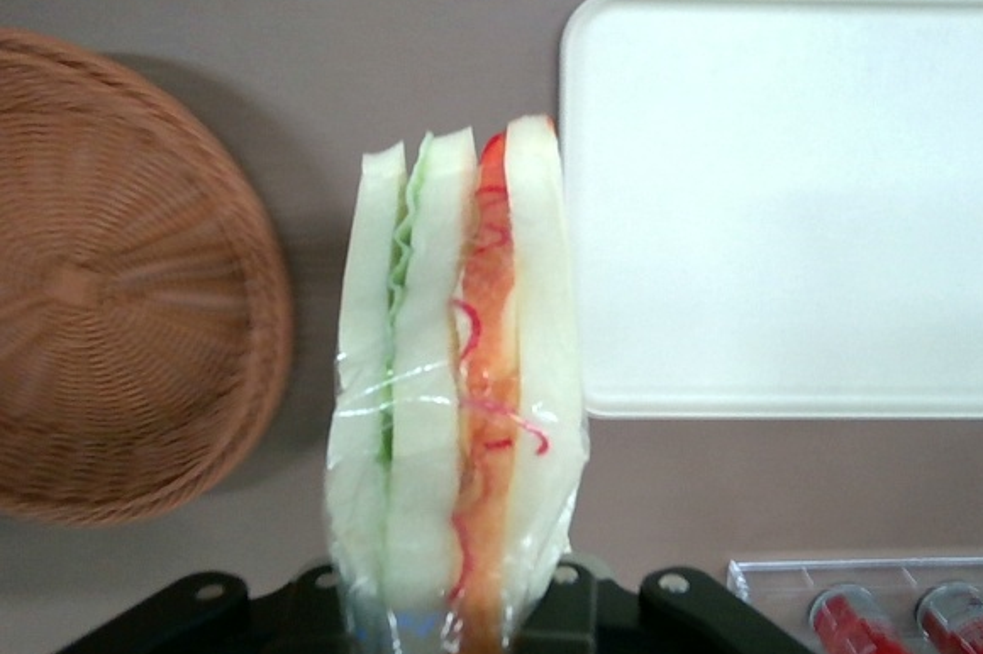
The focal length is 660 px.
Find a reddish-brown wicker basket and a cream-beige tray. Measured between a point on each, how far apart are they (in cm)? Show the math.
Reddish-brown wicker basket: at (119, 283), depth ≈ 40.9 cm
Cream-beige tray: at (831, 199), depth ≈ 41.1 cm
Offset in the image plane ≈ 44.9 cm
Depth offset = 41.1 − 40.9 = 0.2 cm
Straight-line distance = √(offset in the image plane² + depth offset²) = √(44.9² + 0.2²) = 44.9 cm
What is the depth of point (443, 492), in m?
0.110
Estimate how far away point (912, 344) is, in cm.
43.7
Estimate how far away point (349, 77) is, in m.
0.392
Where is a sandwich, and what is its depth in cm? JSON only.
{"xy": [455, 402], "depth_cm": 11.8}
